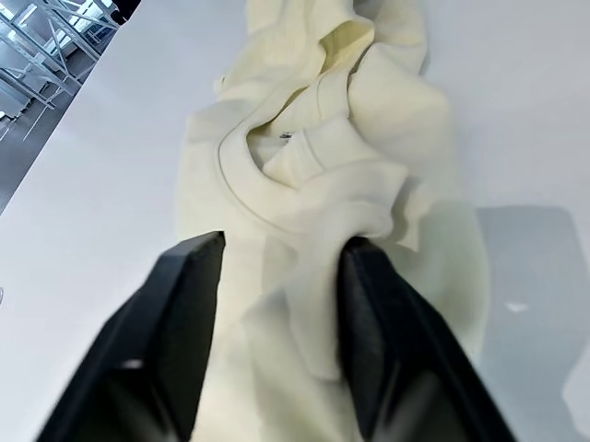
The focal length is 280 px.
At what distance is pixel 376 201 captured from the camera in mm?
96

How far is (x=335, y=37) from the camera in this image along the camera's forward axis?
16.4cm

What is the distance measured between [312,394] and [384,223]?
5.4 cm

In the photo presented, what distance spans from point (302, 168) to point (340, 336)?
80 mm

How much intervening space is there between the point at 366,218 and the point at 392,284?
0.089 feet

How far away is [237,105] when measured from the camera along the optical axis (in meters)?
0.210

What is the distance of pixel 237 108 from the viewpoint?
208 millimetres

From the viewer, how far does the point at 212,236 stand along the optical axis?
3.24 inches

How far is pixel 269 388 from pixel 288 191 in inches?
3.14

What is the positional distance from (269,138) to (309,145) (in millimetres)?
46

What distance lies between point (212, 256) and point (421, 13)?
0.217 meters

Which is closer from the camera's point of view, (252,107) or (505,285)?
(505,285)

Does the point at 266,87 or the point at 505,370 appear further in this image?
the point at 266,87

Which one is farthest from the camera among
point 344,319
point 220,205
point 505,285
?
point 220,205

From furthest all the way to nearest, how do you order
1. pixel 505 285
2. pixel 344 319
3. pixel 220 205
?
pixel 220 205 → pixel 505 285 → pixel 344 319

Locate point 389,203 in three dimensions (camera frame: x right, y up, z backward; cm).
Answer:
(3.3, 1.1, -9.7)

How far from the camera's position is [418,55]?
0.153 meters

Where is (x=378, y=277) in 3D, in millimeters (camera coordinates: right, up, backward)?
(19, -10, -64)

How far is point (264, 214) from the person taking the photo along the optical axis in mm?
132

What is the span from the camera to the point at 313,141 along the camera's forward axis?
0.131m

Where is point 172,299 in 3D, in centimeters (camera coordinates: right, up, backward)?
(-2.6, -1.4, -6.1)

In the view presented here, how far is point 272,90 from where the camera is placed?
20.4 cm

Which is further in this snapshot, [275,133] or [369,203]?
[275,133]
